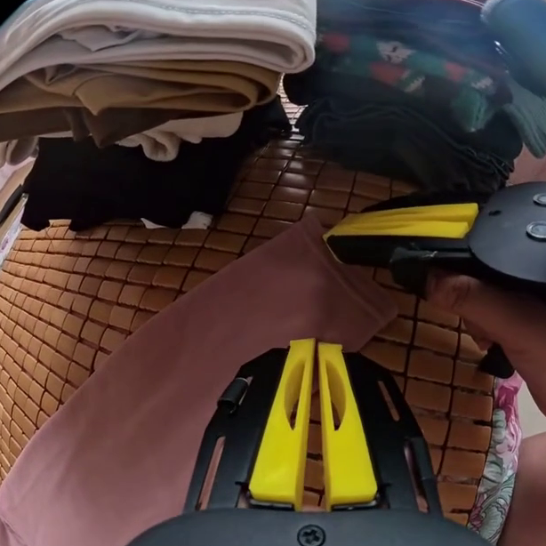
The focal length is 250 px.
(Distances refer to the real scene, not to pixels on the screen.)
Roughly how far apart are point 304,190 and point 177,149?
15.2cm

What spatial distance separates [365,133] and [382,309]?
0.218 meters

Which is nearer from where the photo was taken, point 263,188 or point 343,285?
point 343,285

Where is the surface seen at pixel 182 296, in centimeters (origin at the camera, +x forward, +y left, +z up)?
(25.6, 9.4, -2.1)

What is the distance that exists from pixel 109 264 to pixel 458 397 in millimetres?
432

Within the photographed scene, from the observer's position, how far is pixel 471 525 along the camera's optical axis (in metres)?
0.092

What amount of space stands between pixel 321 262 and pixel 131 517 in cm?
32.2

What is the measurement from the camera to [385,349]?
0.639ft

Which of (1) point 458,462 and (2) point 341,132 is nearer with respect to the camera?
(1) point 458,462

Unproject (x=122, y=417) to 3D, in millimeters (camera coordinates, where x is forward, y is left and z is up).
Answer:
(202, 160, -130)

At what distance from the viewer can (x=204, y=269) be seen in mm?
272

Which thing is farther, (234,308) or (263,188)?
(263,188)

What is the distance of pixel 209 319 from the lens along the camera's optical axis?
0.237m

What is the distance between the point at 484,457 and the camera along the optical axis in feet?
0.406

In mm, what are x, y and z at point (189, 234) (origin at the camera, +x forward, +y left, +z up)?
(303, 100, 49)

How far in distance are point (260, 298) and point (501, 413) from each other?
26.1cm

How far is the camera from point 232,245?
0.920 ft

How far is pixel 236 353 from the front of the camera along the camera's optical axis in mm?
215

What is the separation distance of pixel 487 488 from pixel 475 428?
0.213ft

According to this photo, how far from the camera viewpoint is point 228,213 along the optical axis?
0.308m

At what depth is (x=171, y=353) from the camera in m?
0.227
